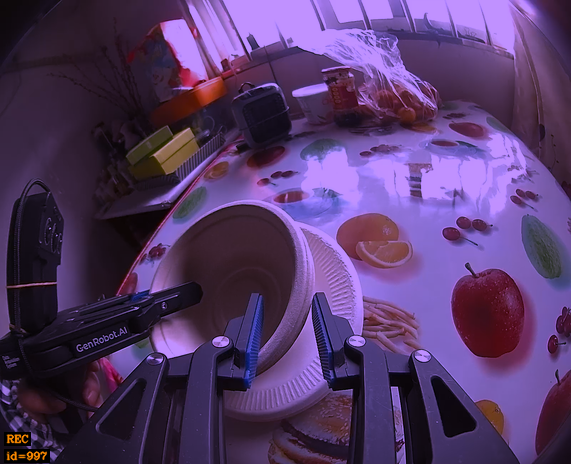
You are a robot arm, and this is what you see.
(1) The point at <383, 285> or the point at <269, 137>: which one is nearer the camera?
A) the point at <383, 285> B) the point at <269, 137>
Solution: A
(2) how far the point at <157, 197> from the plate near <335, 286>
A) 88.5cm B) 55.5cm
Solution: B
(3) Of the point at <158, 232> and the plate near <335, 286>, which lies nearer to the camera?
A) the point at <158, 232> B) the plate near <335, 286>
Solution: B
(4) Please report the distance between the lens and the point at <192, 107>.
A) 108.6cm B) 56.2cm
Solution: B
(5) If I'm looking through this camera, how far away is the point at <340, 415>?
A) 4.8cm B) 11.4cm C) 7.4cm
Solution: B
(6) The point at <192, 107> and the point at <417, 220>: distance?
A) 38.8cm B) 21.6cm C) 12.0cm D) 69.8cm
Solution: D
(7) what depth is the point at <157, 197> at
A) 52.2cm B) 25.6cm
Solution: A
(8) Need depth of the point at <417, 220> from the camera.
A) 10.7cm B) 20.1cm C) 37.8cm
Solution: B
